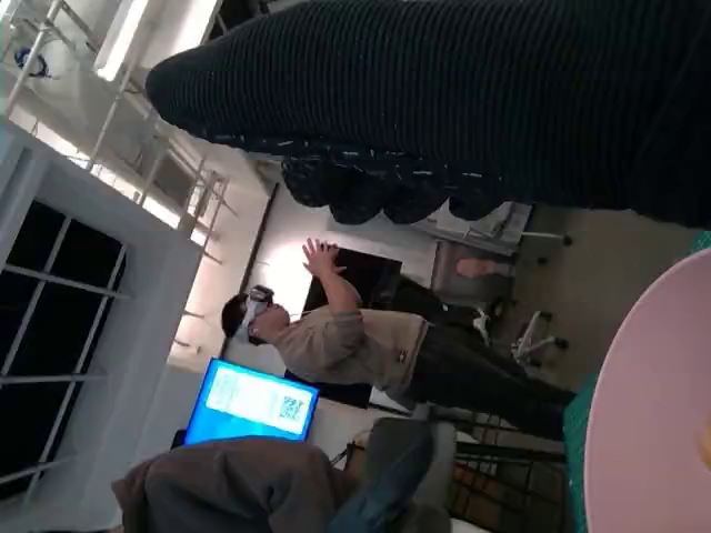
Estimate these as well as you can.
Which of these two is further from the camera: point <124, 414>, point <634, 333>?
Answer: point <124, 414>
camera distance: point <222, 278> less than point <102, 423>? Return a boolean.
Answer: false
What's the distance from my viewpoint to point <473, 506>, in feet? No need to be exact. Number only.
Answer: 8
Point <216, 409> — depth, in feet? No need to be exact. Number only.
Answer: 10
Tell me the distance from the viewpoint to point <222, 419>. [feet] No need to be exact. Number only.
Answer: 10
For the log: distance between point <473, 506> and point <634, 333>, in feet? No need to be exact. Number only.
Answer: 9
